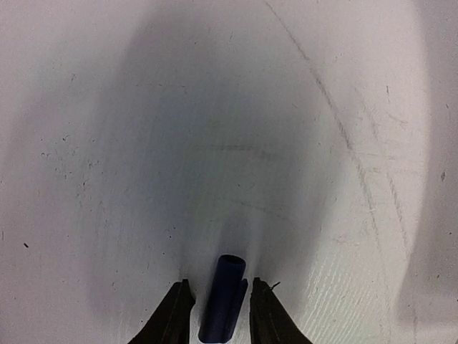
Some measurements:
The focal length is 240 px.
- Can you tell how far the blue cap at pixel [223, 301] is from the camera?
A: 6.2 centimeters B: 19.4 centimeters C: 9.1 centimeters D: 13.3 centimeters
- C
